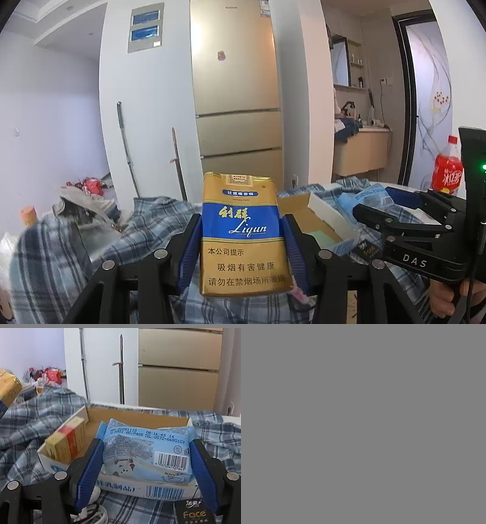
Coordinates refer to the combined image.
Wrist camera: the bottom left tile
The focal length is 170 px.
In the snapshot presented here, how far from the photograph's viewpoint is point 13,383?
13.4 centimetres

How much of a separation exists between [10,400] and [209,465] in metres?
0.163

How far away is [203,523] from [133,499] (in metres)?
0.101

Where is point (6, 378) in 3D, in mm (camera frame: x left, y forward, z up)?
(111, 134, 39)

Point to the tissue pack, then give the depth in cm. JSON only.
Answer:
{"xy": [145, 448], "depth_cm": 11.2}

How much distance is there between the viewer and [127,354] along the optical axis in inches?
59.27

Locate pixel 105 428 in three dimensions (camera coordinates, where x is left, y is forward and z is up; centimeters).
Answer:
(1.2, 13.3, -0.2)

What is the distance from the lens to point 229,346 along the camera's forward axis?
3.867 ft

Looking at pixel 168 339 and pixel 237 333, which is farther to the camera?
pixel 237 333

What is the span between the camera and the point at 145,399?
114.6cm

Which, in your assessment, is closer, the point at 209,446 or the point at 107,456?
the point at 107,456

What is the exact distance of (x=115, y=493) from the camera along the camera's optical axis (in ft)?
0.786

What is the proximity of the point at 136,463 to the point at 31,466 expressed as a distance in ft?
0.794

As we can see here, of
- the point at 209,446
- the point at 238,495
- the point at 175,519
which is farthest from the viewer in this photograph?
the point at 209,446

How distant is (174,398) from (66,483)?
1.075 metres

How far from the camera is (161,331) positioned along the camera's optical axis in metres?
0.878

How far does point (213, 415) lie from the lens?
1.356ft

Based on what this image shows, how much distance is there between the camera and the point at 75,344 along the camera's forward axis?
5.268ft
